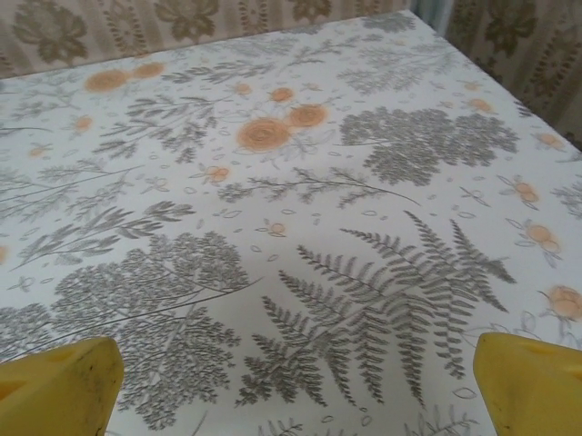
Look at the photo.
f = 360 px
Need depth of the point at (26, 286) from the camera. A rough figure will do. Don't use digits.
twenty centimetres
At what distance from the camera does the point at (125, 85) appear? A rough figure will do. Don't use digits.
thirty-three centimetres
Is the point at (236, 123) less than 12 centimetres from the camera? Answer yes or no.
no
